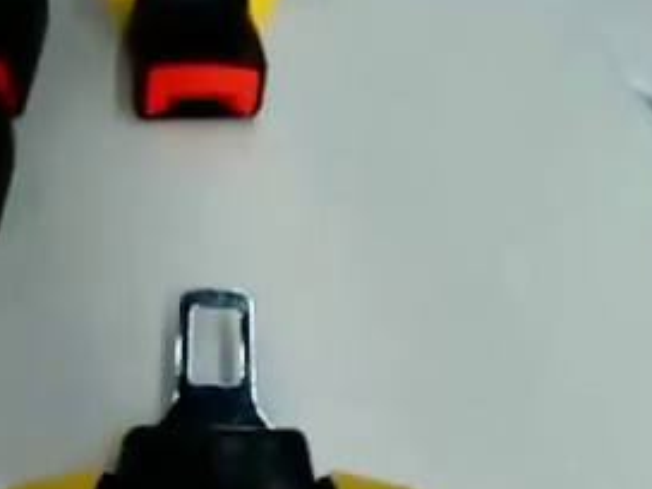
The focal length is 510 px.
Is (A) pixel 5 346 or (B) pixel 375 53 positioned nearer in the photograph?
(A) pixel 5 346

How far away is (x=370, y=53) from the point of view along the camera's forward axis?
0.253 m

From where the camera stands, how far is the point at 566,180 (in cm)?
25.5

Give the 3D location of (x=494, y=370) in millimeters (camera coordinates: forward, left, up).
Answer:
(179, -65, -45)

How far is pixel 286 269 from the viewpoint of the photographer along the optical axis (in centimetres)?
17.1

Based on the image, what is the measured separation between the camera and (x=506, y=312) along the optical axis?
19.4 cm

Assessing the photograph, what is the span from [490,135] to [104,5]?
0.676 feet

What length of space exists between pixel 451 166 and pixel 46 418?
19.2 cm

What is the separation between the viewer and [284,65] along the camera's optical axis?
8.92 inches

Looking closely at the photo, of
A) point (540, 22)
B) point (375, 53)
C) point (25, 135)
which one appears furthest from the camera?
point (540, 22)

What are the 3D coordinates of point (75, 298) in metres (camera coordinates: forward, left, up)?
(0.142, 0.076, -0.017)

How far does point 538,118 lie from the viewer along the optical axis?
27.8cm

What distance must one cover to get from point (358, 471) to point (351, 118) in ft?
0.476

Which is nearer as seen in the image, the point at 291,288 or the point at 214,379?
the point at 214,379

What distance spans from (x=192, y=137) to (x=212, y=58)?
33 millimetres

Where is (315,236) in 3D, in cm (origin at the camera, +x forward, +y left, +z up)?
(18.2, 0.4, 0.3)

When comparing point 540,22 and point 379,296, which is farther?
point 540,22

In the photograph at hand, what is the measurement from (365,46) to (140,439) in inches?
8.69

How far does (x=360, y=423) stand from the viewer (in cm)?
15.2

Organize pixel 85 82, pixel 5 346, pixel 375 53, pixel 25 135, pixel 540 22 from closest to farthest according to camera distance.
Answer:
1. pixel 5 346
2. pixel 25 135
3. pixel 85 82
4. pixel 375 53
5. pixel 540 22

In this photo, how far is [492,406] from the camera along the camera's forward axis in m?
0.171

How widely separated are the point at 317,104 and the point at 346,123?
0.050 ft

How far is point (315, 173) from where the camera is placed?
19.7 cm
